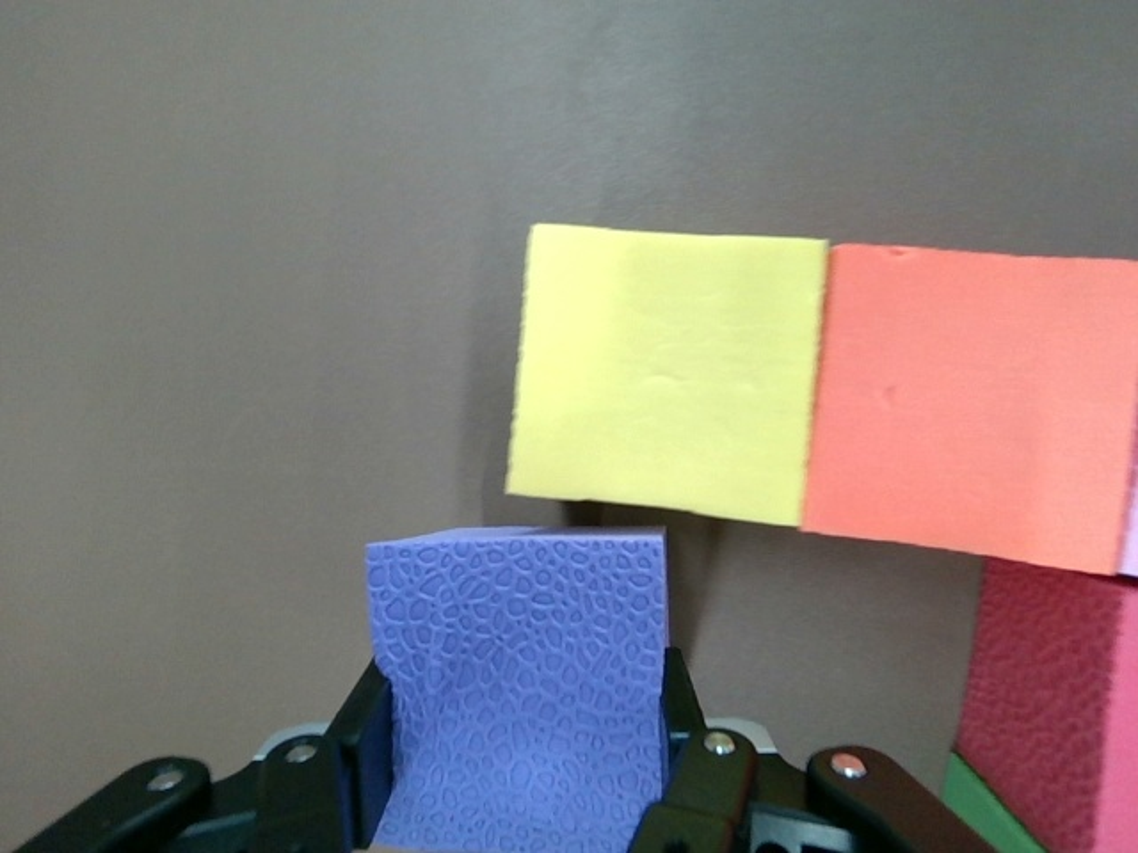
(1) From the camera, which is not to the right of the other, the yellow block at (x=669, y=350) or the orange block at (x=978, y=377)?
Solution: the yellow block
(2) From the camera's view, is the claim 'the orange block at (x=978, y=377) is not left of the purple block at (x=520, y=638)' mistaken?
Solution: no
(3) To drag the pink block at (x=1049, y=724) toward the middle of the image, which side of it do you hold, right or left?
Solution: left
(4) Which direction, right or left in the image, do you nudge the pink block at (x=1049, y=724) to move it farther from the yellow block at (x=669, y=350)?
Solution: right
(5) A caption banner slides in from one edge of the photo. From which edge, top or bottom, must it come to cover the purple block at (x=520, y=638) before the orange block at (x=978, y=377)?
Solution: bottom
